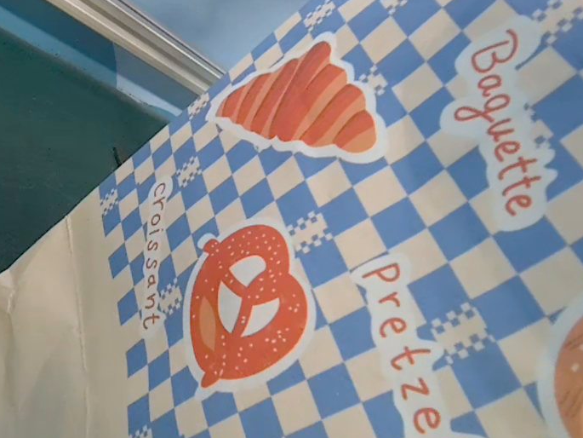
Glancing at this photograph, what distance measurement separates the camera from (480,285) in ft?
0.535

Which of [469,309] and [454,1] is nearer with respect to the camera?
[469,309]

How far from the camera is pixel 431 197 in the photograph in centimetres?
17.7

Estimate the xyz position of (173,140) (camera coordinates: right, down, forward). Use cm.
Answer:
(-5.2, -3.2, 24.5)

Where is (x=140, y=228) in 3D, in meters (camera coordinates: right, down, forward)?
(-0.064, 0.004, 0.237)

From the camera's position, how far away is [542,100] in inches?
6.79

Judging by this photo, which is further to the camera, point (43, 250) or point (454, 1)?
point (43, 250)

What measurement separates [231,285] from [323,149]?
5.3 centimetres

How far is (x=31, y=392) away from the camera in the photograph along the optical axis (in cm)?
23.7

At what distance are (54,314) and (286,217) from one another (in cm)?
12.3

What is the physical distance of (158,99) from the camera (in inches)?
23.68

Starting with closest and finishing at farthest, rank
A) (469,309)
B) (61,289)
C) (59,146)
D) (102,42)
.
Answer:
(469,309)
(61,289)
(59,146)
(102,42)

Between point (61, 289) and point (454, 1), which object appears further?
point (61, 289)

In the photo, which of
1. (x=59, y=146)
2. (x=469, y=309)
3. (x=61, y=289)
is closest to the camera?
(x=469, y=309)

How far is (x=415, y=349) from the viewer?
0.539 ft

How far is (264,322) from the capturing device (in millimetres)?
187

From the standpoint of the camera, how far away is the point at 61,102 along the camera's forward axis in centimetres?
45.1

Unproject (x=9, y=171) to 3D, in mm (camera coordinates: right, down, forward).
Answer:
(-190, -30, 354)

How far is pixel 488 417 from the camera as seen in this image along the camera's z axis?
0.152 meters

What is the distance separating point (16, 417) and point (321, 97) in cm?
18.3

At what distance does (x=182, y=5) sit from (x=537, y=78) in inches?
18.43

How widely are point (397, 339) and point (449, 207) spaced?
0.036 meters

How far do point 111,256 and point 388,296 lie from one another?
12.4 cm
